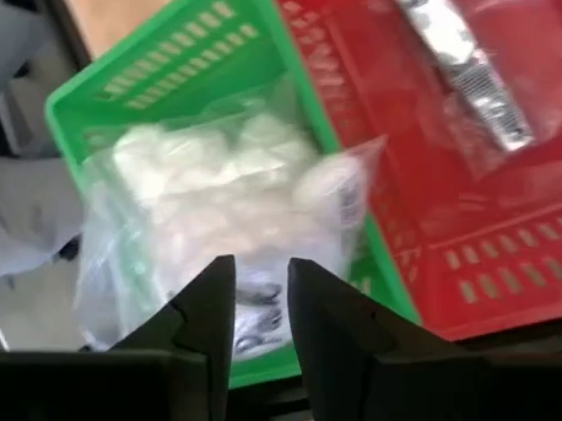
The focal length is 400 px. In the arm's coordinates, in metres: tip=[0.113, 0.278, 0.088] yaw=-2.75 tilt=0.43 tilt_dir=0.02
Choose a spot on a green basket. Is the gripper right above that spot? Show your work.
Green basket: at (211, 50)
Going straight down, the gripper lands at: (293, 235)
Error right in the image ~ -0.050 m
Error up in the image ~ 0.070 m
Image right, in the arm's axes = (cos(yaw), sin(yaw)) = (cos(-2.75), sin(-2.75)) = (-0.924, -0.382)
Image up, in the arm's axes = (-sin(yaw), cos(yaw)) = (0.382, -0.924)
Move = error right * image right + error up * image up = -0.050 * (-0.924, -0.382) + 0.070 * (0.382, -0.924) = (0.073, -0.046) m
Goal = tip + move = (0.113, 0.278) + (0.073, -0.046) = (0.186, 0.232) m
Distance to move = sqrt(0.073**2 + (-0.046)**2) = 0.086 m
Lined up (within 0.02 m)? 0.086 >= 0.02, so no
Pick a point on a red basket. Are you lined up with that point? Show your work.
Red basket: at (500, 241)
Going straight down, the gripper lands at: (293, 235)
Error right in the image ~ 0.075 m
Error up in the image ~ -0.009 m
Image right, in the arm's axes = (cos(yaw), sin(yaw)) = (cos(-2.75), sin(-2.75)) = (-0.924, -0.382)
Image up, in the arm's axes = (-sin(yaw), cos(yaw)) = (0.382, -0.924)
Move = error right * image right + error up * image up = 0.075 * (-0.924, -0.382) + (-0.009) * (0.382, -0.924) = (-0.073, -0.020) m
Goal = tip + move = (0.113, 0.278) + (-0.073, -0.020) = (0.040, 0.258) m
Distance to move = sqrt((-0.073)**2 + (-0.020)**2) = 0.076 m
Lined up (within 0.02 m)? 0.076 >= 0.02, so no
